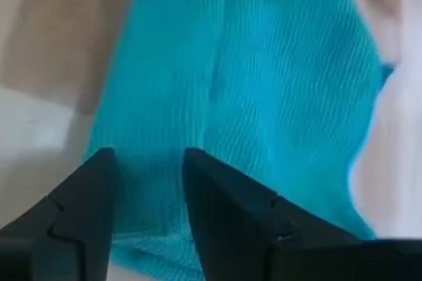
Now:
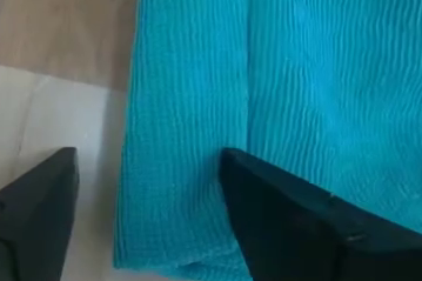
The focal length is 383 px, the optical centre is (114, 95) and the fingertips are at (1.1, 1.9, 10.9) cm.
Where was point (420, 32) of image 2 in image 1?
[346, 96]
